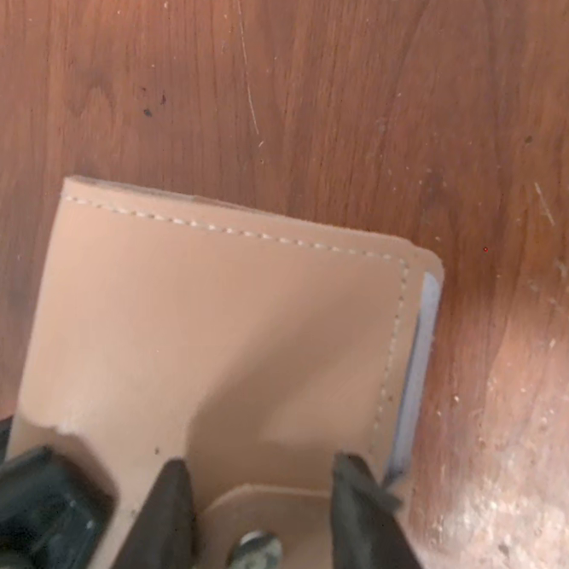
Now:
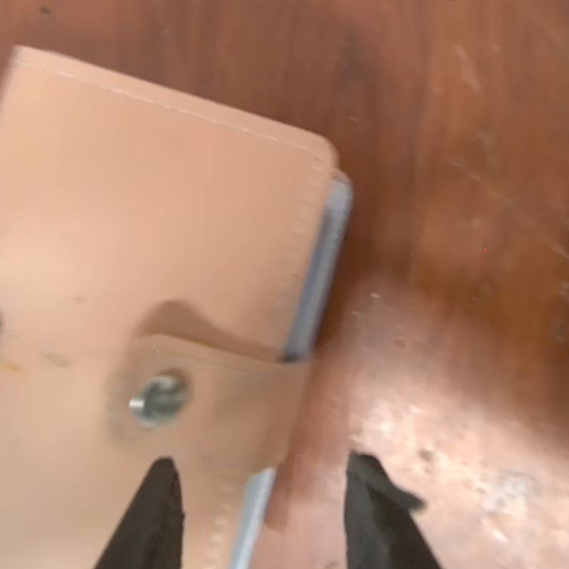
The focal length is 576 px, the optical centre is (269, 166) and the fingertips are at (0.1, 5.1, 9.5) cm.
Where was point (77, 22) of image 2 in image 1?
[177, 126]
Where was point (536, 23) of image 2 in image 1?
out of view
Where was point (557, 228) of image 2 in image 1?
out of view
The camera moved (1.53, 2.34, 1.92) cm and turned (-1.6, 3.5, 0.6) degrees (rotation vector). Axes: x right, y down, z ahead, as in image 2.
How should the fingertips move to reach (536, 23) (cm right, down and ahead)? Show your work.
Match in image 1: out of view, so can't triangulate
Depth by eye ≈ 11.7 cm
Right of the camera ≈ 5.4 cm
Down from the camera ≈ -2.7 cm
From the fingertips = (right, down, depth) - fingertips = (5.4, -2.7, 11.7) - (0.1, 5.1, 9.5) = (5.3, -7.8, 2.2) cm
Between the fingers? no
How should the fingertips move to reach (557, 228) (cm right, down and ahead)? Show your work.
Match in image 1: out of view, so can't triangulate
Depth by eye ≈ 11.7 cm
Right of the camera = (x - centre x) × depth / focal length = (557 - 269) × 11.7 / 576 = 5.8 cm
Down from the camera = (y - centre y) × depth / focal length = (228 - 166) × 11.7 / 576 = 1.3 cm
From the fingertips = (right, down, depth) - fingertips = (5.8, 1.3, 11.7) - (0.1, 5.1, 9.5) = (5.7, -3.8, 2.2) cm
Between the fingers? no
